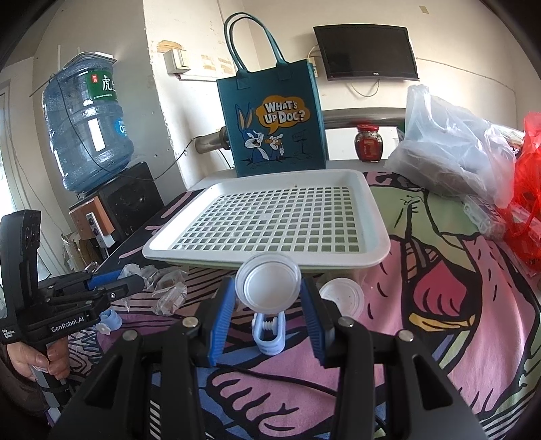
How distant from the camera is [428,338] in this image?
0.372 feet

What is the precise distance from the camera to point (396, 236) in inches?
8.98

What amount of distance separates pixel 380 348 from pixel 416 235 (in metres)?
0.220

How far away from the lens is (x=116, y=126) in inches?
16.25

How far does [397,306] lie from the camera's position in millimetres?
151

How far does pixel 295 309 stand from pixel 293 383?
0.239ft

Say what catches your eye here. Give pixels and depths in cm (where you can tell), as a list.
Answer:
- red-lidded jar (368, 142): 47.0 cm
- dark screen (367, 50)
- small clear plastic cup (267, 286)
- patterned cloth (440, 304)
- teal tote bag (274, 125): 49.6 cm
- blue water jug (87, 125)

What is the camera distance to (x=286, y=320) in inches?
6.81

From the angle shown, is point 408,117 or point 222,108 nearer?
point 408,117

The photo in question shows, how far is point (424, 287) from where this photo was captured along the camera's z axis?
15.5 cm

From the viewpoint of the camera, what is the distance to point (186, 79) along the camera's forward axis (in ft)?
1.832

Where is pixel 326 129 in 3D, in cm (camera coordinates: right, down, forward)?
(17.3, -29.3, 54.7)

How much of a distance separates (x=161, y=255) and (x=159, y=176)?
0.482 meters

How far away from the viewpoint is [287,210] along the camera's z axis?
1.059 feet

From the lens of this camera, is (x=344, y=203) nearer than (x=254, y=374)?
No

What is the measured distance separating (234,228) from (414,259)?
0.246m

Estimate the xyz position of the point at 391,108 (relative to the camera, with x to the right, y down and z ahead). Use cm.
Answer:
(36.2, -35.1, 45.4)

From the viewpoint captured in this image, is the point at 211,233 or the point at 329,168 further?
the point at 329,168
